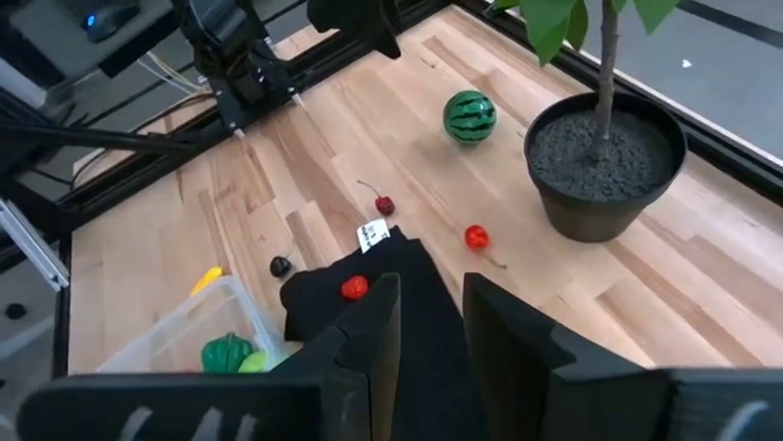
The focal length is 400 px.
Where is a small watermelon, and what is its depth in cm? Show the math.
Position in the image: (469, 110)
Edges: (443, 117), (496, 117)
Apparent size = 496 - 443 = 53 px
Actual size ≈ 6.0 cm
Distance from the camera = focal length × actual size / apparent size = 400 × 6.0 / 53 = 45.3 cm
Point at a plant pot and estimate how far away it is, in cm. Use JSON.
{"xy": [591, 221], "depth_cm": 33.6}
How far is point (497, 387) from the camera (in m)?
0.079
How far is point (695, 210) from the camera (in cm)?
37.3
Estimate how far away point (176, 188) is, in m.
0.612
